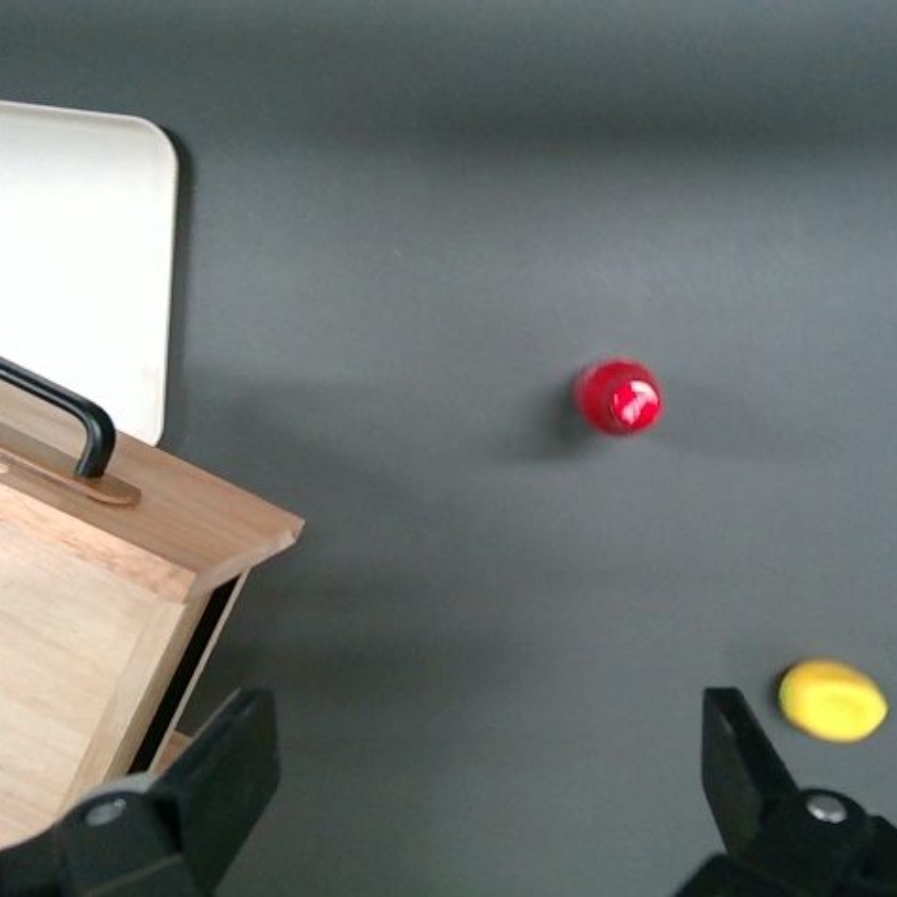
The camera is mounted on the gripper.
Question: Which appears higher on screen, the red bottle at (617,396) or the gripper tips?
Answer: the red bottle at (617,396)

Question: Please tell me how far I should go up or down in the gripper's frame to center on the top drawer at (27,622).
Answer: 0.067 m down

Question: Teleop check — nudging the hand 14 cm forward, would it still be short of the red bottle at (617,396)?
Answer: yes

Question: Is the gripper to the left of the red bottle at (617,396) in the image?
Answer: yes

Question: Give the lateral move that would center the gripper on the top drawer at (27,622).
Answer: 0.259 m left

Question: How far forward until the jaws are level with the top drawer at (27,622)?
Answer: 0.221 m

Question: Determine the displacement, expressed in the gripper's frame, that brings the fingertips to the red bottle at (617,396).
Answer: 0.060 m right, then 0.051 m up, then 0.274 m forward

